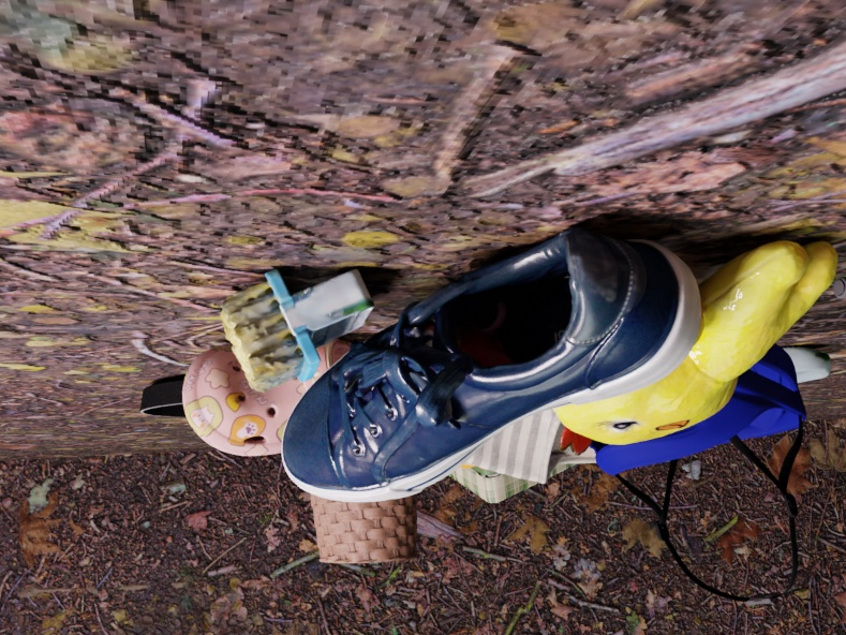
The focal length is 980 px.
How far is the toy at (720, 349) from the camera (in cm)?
58.6
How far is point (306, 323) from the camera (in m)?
0.56
